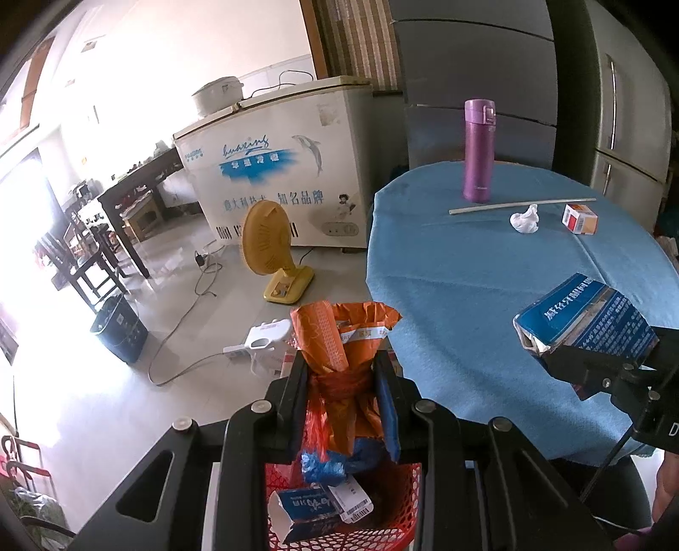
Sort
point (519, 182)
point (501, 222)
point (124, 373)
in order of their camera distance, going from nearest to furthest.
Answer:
point (501, 222) < point (519, 182) < point (124, 373)

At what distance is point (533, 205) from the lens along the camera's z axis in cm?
34.9

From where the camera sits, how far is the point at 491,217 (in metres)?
0.430

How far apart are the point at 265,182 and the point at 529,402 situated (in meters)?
1.327

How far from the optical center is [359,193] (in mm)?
1106

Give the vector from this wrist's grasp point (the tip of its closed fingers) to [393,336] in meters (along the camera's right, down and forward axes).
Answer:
(0.068, 0.023, 0.191)

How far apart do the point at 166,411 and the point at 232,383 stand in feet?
1.231

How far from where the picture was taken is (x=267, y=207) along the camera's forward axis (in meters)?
1.046

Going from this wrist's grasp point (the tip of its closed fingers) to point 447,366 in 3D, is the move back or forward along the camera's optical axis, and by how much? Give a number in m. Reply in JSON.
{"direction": "forward", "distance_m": 0.123}

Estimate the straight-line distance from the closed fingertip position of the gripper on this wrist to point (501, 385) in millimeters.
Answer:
199

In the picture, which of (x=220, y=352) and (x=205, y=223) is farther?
(x=205, y=223)

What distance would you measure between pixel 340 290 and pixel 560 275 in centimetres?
97.0

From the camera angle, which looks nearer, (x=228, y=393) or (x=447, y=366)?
(x=447, y=366)

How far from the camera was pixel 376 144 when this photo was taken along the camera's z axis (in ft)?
4.102

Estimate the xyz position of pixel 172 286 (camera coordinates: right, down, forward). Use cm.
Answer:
(-114.6, -2.7, 152.5)

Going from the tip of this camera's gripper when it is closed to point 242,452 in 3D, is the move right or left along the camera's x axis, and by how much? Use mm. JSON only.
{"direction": "left", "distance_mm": 26}

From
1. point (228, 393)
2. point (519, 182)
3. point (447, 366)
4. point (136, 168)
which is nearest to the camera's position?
point (447, 366)

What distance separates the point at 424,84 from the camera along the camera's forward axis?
63.6 centimetres

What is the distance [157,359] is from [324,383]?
4.650 feet

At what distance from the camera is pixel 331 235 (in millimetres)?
1323

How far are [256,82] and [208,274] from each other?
137.8 centimetres

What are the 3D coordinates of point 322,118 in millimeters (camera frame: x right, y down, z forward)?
(-72, -700, 890)

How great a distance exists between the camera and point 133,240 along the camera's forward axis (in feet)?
7.549

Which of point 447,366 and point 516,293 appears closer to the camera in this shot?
point 447,366

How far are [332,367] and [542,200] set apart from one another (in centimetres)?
66.3

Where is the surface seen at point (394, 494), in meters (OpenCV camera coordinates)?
(0.070, 0.262, 0.253)

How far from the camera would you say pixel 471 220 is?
16.92 inches
